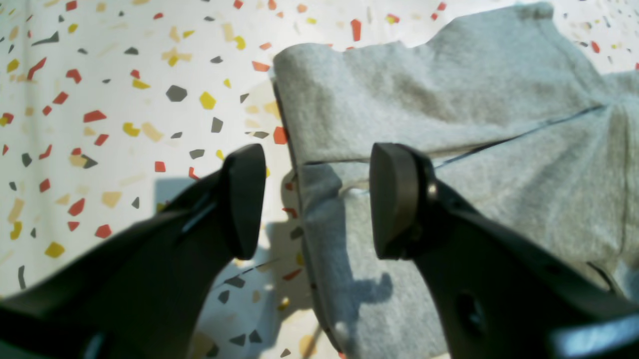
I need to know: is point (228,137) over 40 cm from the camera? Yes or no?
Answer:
no
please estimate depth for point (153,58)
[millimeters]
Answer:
approx. 204 mm
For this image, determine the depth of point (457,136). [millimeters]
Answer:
approx. 205 mm
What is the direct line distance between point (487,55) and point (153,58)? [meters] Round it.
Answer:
approx. 0.27 m
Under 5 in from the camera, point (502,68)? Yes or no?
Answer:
no
